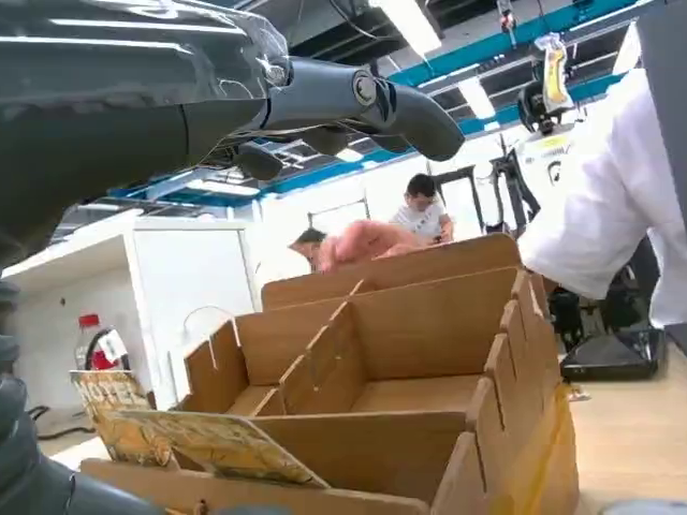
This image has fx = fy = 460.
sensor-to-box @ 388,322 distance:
0.27 metres
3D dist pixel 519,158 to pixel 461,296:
1.69 metres
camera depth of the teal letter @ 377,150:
not in view
